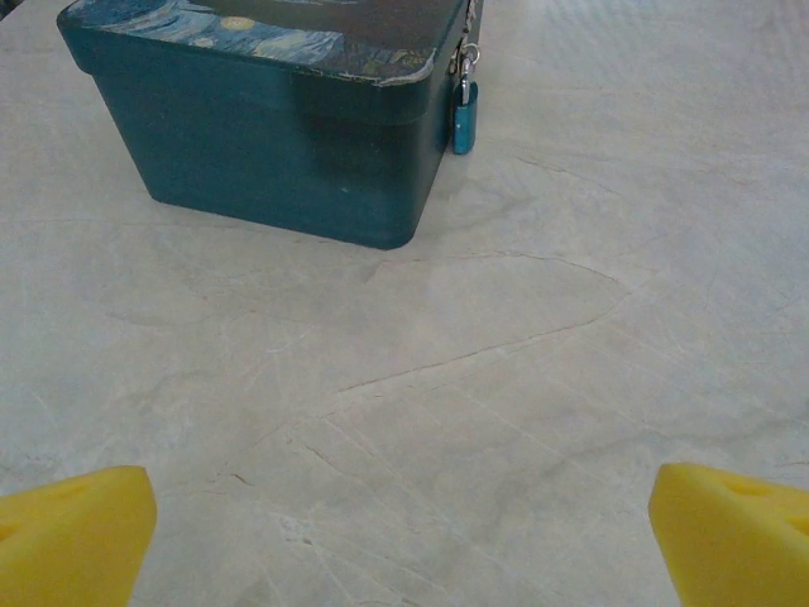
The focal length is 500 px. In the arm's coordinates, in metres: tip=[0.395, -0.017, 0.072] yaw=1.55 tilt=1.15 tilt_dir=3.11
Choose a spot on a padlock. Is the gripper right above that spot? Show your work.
Padlock: at (464, 116)
Spot straight below the gripper: (393, 562)
Offset right in the image ≈ 0.032 m
Offset up in the image ≈ 0.183 m
Image right, in the arm's axes = (cos(yaw), sin(yaw)) = (cos(1.55), sin(1.55)) = (0.021, 1.000)
Image up, in the arm's axes = (-sin(yaw), cos(yaw)) = (-1.000, 0.021)
Move = offset right · image right + offset up · image up = 0.032 · (0.021, 1.000) + 0.183 · (-1.000, 0.021) = (-0.182, 0.036) m
Target = tip + move = (0.395, -0.017) + (-0.182, 0.036) = (0.213, 0.019) m
Length of the move = √((-0.182)² + 0.036²) = 0.186 m
Lined up (within 0.02 m)? 0.186 ≥ 0.02, so no
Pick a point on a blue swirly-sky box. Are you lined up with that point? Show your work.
Blue swirly-sky box: at (278, 152)
Spot straight below the gripper: (393, 562)
Offset right in the image ≈ -0.043 m
Offset up in the image ≈ 0.123 m
Image right, in the arm's axes = (cos(yaw), sin(yaw)) = (cos(1.55), sin(1.55)) = (0.021, 1.000)
Image up, in the arm's axes = (-sin(yaw), cos(yaw)) = (-1.000, 0.021)
Move = offset right · image right + offset up · image up = -0.043 · (0.021, 1.000) + 0.123 · (-1.000, 0.021) = (-0.124, -0.040) m
Target = tip + move = (0.395, -0.017) + (-0.124, -0.040) = (0.271, -0.057) m
Length of the move = √((-0.124)² + (-0.040)²) = 0.130 m
Lined up (within 0.02 m)? 0.130 ≥ 0.02, so no
